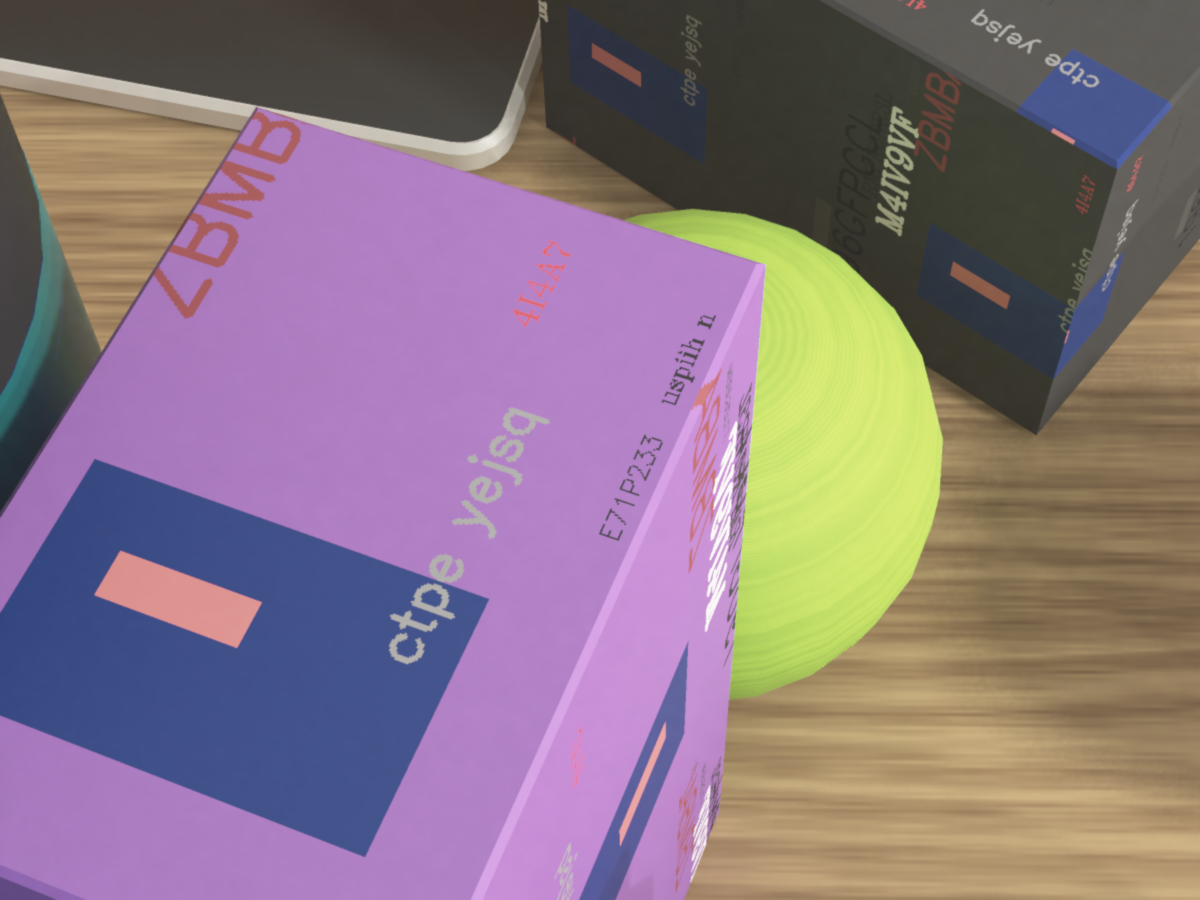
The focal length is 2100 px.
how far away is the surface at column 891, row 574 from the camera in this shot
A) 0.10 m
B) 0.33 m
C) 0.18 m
B
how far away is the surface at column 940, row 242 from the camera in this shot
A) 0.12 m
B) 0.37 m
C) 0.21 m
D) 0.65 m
B
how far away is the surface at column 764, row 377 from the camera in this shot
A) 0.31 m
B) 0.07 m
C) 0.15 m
A
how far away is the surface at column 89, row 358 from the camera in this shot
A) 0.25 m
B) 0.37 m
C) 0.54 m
A
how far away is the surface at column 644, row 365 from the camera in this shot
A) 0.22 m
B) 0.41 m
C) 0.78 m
A
